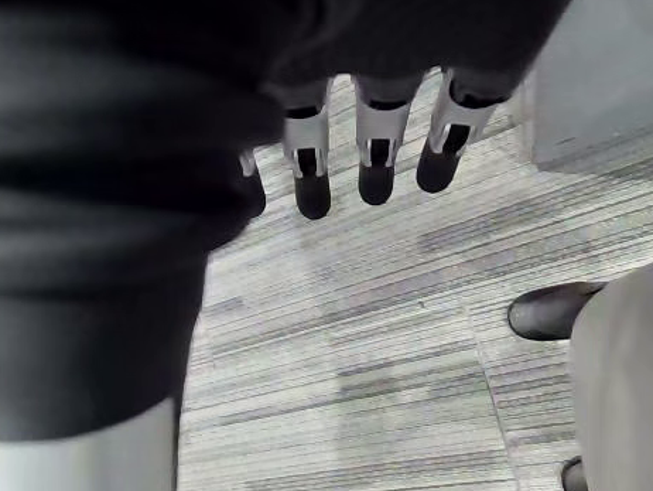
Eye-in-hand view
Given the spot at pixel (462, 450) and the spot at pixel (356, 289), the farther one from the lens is the spot at pixel (356, 289).
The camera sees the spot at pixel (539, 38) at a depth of 8.0 cm.
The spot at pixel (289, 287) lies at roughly 70.7 cm from the camera.
